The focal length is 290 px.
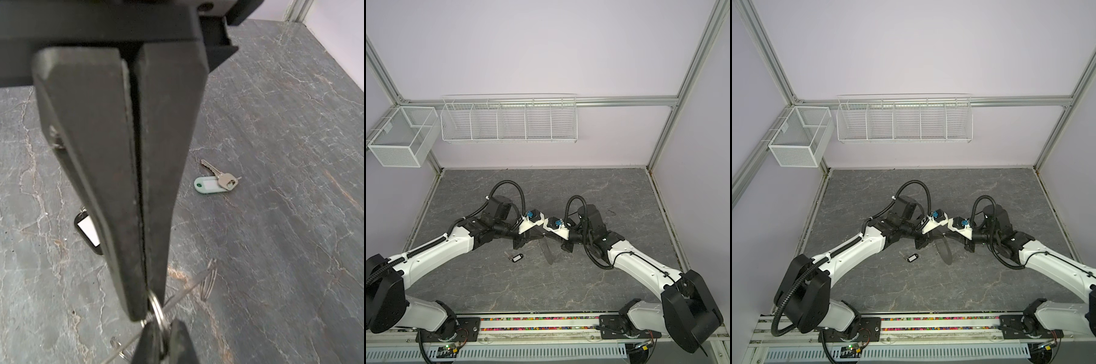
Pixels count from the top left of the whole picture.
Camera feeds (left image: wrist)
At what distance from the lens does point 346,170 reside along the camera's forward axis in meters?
0.427

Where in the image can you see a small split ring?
(156, 310)

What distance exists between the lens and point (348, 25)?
0.622m

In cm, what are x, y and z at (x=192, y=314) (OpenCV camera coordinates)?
(0.8, 11.1, 26.6)

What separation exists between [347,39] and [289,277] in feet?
1.771

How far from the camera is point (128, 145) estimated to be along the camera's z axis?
0.254 ft

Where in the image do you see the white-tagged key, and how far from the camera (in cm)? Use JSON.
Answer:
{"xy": [215, 184], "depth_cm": 35.4}

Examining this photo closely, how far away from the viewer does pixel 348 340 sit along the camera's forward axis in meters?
0.289

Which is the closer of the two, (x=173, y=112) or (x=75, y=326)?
(x=173, y=112)

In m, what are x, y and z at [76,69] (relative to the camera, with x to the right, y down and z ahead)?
(-0.025, -0.025, 0.066)

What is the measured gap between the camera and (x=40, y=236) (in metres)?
0.272

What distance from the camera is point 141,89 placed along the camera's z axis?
75 millimetres

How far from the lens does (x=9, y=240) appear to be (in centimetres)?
26.3

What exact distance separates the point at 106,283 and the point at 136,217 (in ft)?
0.661

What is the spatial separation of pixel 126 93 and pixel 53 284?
23.0 centimetres

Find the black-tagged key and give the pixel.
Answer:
(88, 230)

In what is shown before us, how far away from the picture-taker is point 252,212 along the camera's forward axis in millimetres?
348

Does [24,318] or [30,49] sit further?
[24,318]

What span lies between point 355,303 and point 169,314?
0.636ft

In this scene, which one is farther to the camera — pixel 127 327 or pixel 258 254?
pixel 258 254
